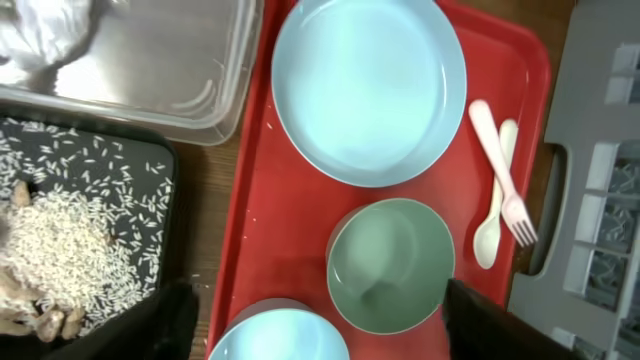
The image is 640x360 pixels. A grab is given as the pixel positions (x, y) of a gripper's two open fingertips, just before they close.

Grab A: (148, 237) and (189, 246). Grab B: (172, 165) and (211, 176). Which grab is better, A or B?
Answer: A

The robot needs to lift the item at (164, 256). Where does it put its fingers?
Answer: [[156, 212], [190, 216]]

